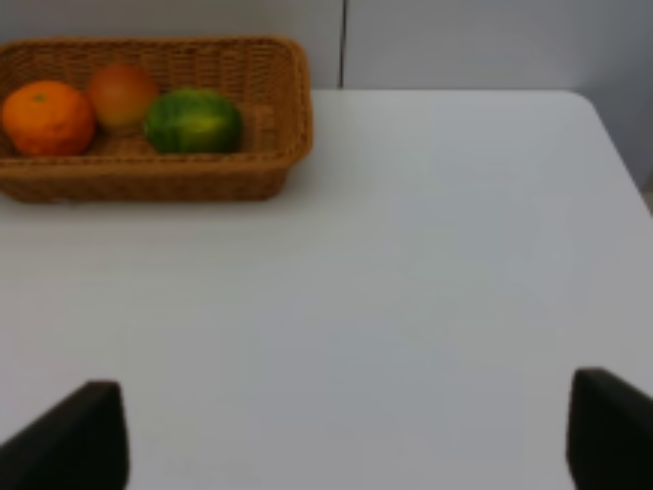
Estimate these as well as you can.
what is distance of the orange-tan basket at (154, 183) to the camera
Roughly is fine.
~51 centimeters.
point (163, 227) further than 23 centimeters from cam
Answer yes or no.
Yes.
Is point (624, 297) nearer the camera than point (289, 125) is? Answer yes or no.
Yes.
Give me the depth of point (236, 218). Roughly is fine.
~53 centimeters.
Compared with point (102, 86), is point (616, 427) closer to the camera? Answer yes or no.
Yes.
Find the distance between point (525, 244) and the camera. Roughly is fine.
~52 centimeters.
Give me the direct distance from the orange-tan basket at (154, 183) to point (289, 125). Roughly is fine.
~13 centimeters.
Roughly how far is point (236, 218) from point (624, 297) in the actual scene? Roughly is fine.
~32 centimeters.
